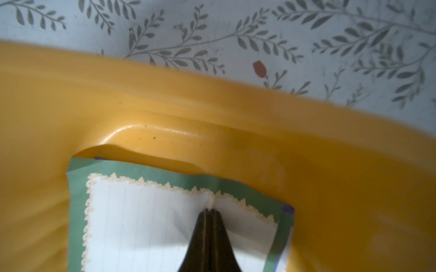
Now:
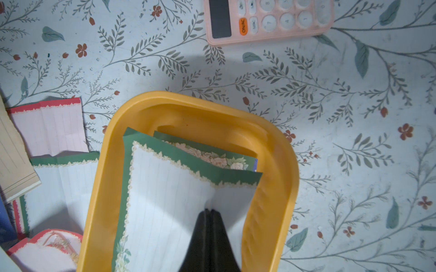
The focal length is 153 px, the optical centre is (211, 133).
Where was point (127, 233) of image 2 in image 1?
out of view
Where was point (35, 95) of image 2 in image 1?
out of view
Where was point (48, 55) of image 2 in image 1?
out of view
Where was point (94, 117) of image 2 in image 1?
out of view
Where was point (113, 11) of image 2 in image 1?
out of view
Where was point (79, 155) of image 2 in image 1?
out of view
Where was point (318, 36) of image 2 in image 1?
out of view
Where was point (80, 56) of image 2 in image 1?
out of view
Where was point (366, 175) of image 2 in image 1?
out of view
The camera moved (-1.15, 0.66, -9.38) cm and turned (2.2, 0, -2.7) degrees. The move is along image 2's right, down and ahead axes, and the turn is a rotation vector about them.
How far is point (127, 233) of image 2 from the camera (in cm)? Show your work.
Match in image 1: out of view, so can't triangulate
Estimated depth ≈ 13.3 cm
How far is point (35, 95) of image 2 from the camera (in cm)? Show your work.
Match in image 1: out of view, so can't triangulate
Estimated depth ≈ 20.2 cm
